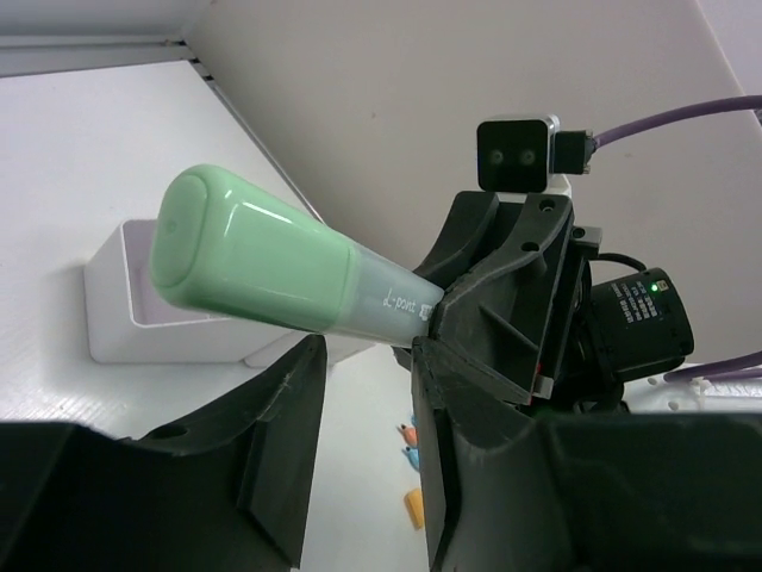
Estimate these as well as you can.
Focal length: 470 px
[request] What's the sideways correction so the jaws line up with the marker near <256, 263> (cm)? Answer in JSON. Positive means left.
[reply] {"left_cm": 2.0}
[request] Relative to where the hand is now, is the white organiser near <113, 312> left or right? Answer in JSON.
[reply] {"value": "left"}
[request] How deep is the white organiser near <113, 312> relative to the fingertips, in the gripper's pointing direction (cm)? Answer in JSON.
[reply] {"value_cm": 12.1}
